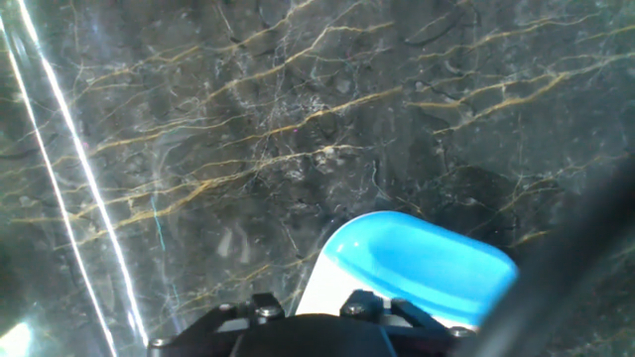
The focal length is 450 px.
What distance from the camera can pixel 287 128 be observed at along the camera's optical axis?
28.6 cm

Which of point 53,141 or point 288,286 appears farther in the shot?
point 288,286

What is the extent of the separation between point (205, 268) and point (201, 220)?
3.2 cm

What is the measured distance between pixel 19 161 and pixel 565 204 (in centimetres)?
36.3

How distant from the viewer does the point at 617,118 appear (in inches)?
12.92

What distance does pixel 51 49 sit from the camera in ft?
0.83

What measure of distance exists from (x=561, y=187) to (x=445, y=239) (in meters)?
0.10

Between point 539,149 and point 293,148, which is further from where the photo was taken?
point 539,149

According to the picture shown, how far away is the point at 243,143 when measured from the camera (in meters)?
0.28

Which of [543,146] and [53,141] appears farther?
[543,146]

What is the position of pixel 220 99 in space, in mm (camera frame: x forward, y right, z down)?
(273, -61, -46)

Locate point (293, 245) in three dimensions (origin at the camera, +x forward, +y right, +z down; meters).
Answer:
(0.301, -0.018, 0.048)

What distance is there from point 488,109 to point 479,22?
2.28 inches

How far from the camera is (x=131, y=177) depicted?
0.27 meters

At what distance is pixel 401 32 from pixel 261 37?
89 mm

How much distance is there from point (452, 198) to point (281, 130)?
5.13 inches

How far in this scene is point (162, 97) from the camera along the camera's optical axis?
26.6 cm

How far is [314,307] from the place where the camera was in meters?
0.30

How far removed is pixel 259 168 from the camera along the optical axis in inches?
11.28

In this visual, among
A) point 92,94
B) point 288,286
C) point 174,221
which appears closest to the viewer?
point 92,94

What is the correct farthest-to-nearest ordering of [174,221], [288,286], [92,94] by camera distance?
[288,286] > [174,221] > [92,94]

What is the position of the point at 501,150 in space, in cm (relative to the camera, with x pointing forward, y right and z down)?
(31.5, 12.7, -1.7)

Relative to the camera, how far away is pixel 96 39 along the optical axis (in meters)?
0.26
